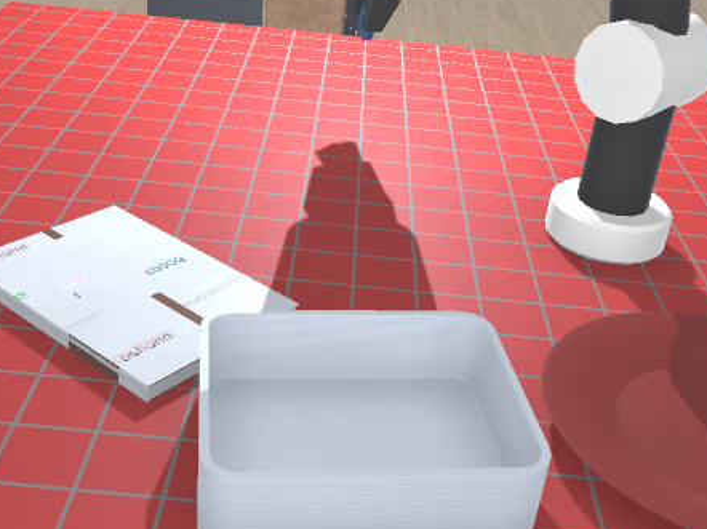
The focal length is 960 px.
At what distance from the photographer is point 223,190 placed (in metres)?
0.82

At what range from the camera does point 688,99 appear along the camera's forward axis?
0.75 m

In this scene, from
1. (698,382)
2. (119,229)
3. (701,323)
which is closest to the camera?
(698,382)

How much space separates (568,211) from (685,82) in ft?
0.44

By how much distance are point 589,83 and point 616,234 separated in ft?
0.39

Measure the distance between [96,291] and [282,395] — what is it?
0.16 metres

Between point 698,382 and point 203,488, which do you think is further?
point 698,382

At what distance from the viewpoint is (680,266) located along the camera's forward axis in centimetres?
78.5

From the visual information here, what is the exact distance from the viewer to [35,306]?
0.62 m

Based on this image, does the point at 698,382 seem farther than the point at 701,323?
No

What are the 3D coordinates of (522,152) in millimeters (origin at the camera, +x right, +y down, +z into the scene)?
(169, -112, 964)

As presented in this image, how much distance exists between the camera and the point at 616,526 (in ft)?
1.70

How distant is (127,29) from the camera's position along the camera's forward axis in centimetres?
119.0

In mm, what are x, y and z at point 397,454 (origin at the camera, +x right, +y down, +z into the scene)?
(25, 108, 546)

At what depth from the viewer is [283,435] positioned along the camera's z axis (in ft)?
1.81

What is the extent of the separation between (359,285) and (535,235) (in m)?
0.18

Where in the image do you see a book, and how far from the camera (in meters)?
(119, 294), 0.645 meters

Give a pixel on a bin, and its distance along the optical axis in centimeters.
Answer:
(362,419), 57.0 centimeters

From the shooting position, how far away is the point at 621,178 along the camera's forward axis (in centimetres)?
75.9
